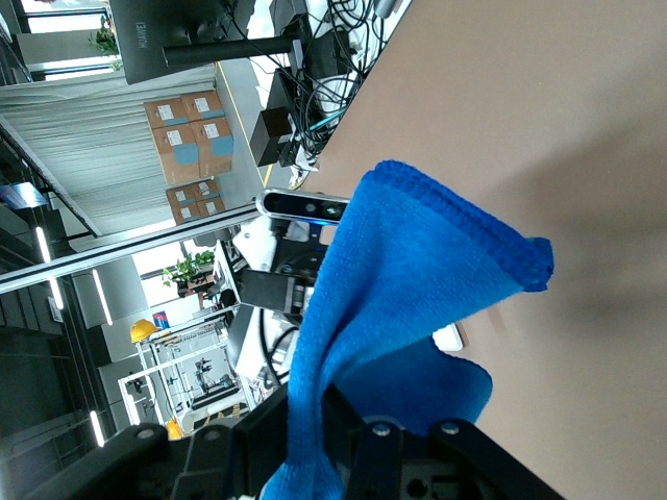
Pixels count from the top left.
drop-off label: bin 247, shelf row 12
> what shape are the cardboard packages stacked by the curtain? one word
Boxy
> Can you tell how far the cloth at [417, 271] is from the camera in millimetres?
144 millimeters
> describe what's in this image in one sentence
A black gripper holds up a blue cloth over a tan surface, with cables, a monitor, stacked cardboard boxes and a workshop area in the background.
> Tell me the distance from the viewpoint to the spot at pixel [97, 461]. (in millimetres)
96 millimeters
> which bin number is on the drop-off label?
Bin 247
